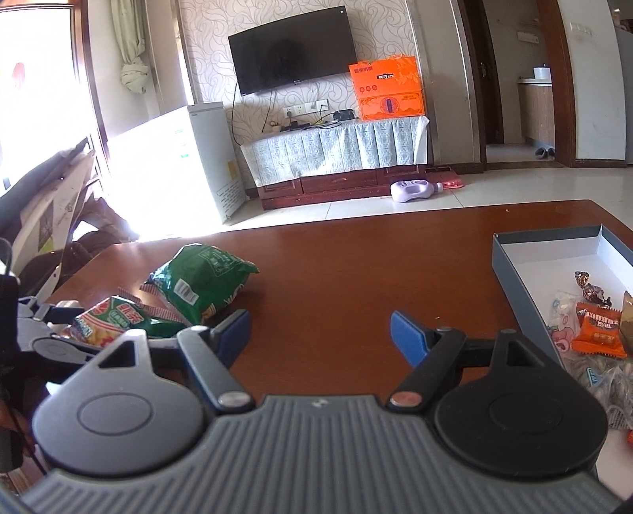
- the spot at [140, 97] z distance from camera: 2.2 m
- sensor-to-shallow grey box distance: 0.3 m
- range to the spot at [165, 108]: 2.4 m
- the green snack bag at pixel [202, 281] depth from viewpoint: 0.3 m
